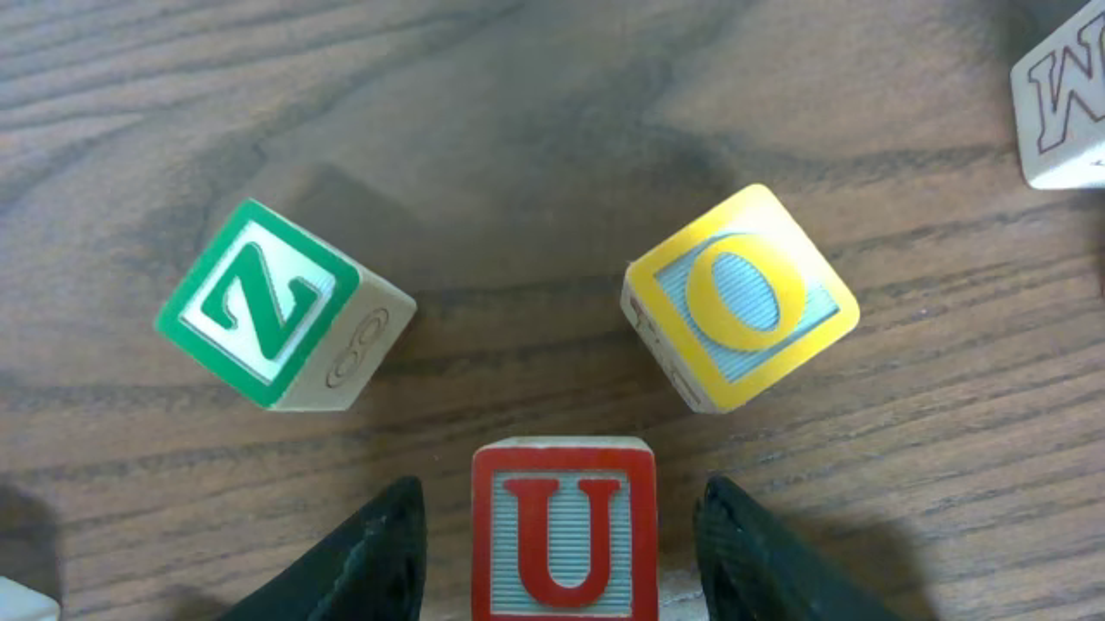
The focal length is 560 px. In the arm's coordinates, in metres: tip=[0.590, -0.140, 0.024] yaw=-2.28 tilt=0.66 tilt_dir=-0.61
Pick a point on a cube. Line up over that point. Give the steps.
Cube: at (561, 489)
Where the gripper would land: (550, 509)
Error right in the picture ≈ 0.002 m
Error up in the picture ≈ 0.004 m
Picture right, in the arm's axes = (cos(yaw), sin(yaw)) = (cos(-2.28), sin(-2.28)) = (-0.651, -0.759)
Picture up, in the arm's axes = (-sin(yaw), cos(yaw)) = (0.759, -0.651)
Move = error right * picture right + error up * picture up = 0.002 * (-0.651, -0.759) + 0.004 * (0.759, -0.651) = (0.002, -0.004) m
Target = tip + move = (0.590, -0.140) + (0.002, -0.004) = (0.592, -0.144) m
Distance to move = sqrt(0.002^2 + (-0.004)^2) = 0.004 m
Already lined up (within 0.02 m)? 0.004 < 0.02, so yes
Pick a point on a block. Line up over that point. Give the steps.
Block: at (285, 318)
Where the gripper would land: (550, 509)
Error right in the picture ≈ -0.047 m
Error up in the picture ≈ 0.032 m
Picture right, in the arm's axes = (cos(yaw), sin(yaw)) = (cos(-2.28), sin(-2.28)) = (-0.651, -0.759)
Picture up, in the arm's axes = (-sin(yaw), cos(yaw)) = (0.759, -0.651)
Move = error right * picture right + error up * picture up = -0.047 * (-0.651, -0.759) + 0.032 * (0.759, -0.651) = (0.055, 0.015) m
Target = tip + move = (0.590, -0.140) + (0.055, 0.015) = (0.645, -0.125) m
Distance to move = sqrt(0.055^2 + 0.015^2) = 0.057 m
Already lined up (within 0.02 m)? 0.057 >= 0.02, so no
